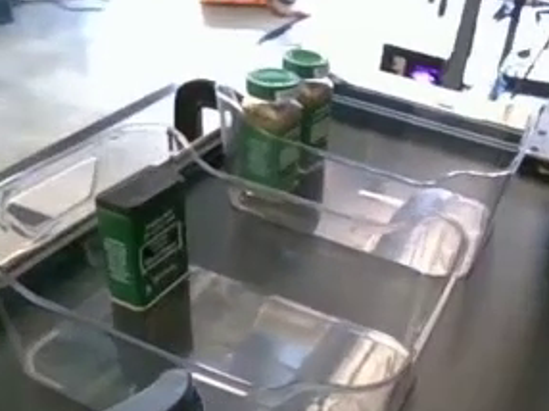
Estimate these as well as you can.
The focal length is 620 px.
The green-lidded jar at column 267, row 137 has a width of 5.3 cm.
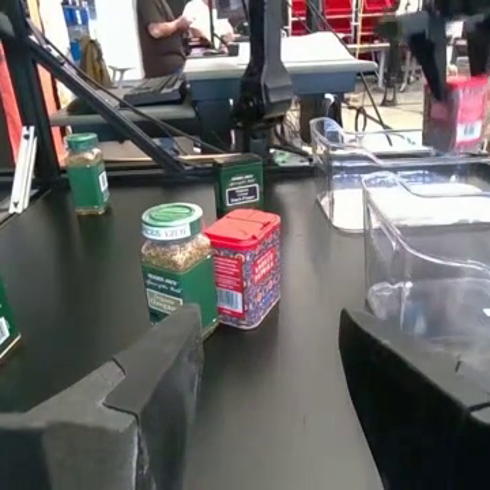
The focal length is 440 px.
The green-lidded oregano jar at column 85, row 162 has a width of 5.2 cm.
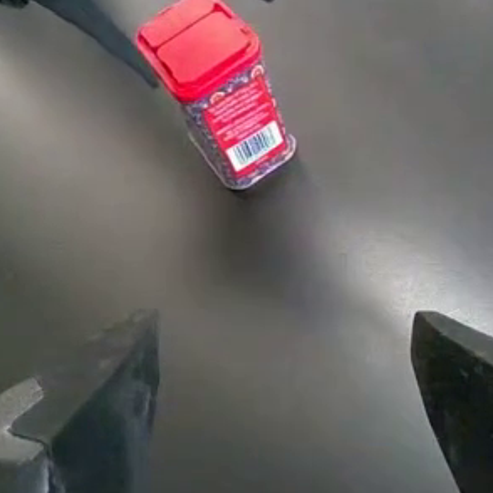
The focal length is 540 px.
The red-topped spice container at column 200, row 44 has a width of 4.4 cm.
